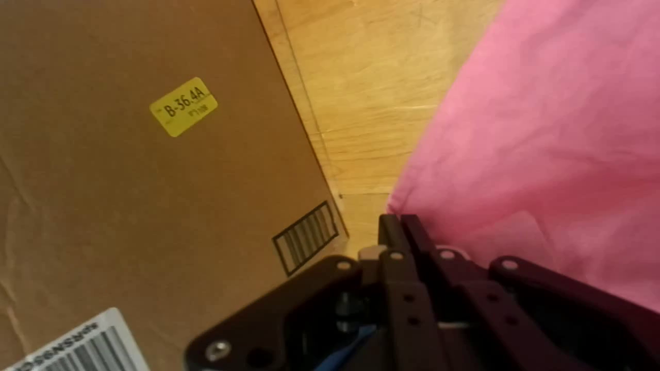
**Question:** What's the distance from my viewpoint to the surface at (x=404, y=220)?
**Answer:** 162 mm or so.

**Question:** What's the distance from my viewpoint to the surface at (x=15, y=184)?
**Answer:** Depth: 193 mm.

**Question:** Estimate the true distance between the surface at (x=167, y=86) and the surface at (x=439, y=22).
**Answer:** Roughly 188 mm.

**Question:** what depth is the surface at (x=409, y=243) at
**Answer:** 152 mm from the camera.

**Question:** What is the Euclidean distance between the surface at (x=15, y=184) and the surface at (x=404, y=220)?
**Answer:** I get 195 mm.

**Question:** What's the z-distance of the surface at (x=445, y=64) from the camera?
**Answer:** Close to 258 mm.

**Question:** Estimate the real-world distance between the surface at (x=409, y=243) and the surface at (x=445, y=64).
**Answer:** They're about 158 mm apart.

